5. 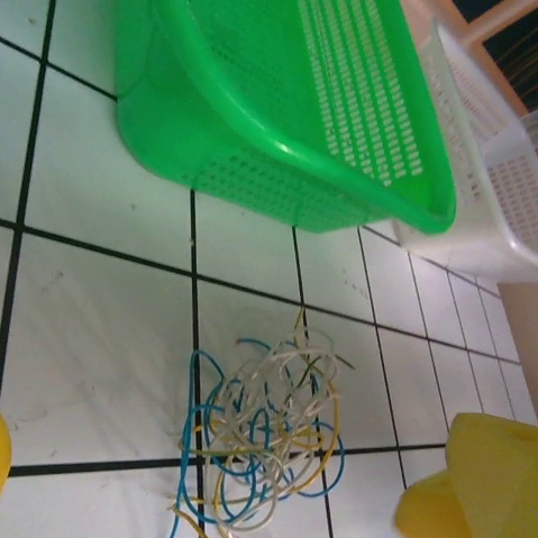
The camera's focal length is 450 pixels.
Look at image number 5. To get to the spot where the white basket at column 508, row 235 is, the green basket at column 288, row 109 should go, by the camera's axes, 18.3 centimeters right, 11.2 centimeters down and 1.9 centimeters back.
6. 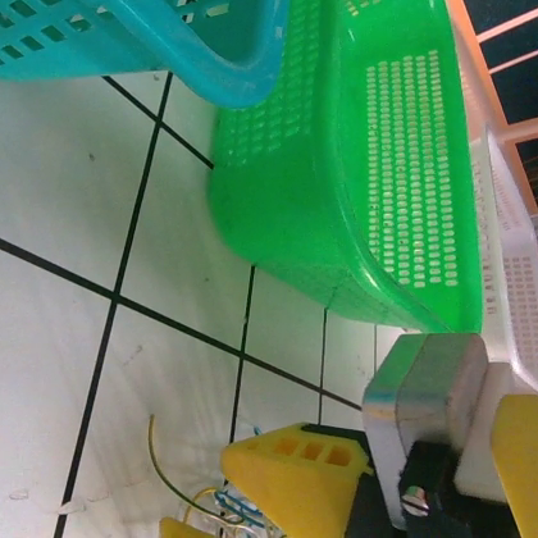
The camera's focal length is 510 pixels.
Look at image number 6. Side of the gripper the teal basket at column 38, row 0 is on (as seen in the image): left
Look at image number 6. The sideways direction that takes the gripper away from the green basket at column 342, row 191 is left.
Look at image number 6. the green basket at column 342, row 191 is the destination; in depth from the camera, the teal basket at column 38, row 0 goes farther
